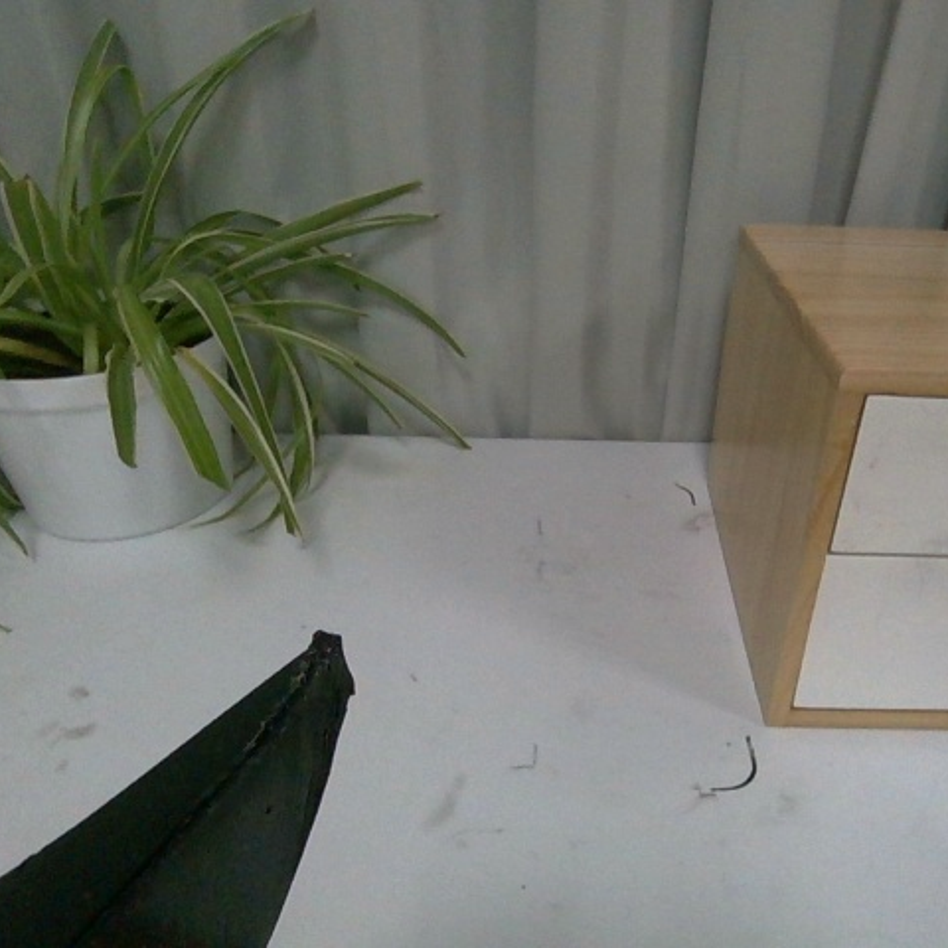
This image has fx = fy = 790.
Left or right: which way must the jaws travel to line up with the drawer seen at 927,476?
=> right
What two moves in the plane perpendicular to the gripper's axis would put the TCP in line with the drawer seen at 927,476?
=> 14.2 cm to the right, then 9.8 cm down
